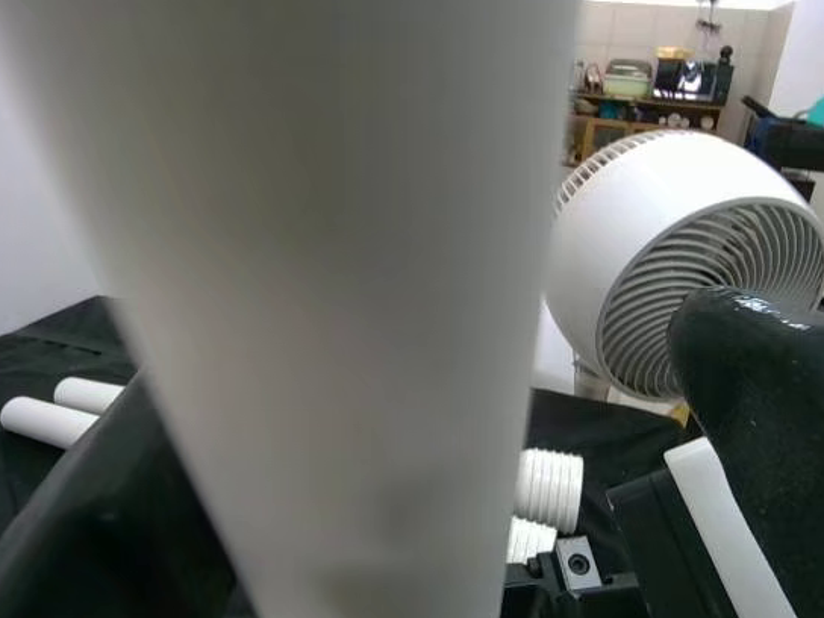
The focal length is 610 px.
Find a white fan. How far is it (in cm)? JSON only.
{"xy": [673, 212], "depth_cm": 52.3}
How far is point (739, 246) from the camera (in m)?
0.560
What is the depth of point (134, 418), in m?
0.066
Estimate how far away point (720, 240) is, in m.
0.554
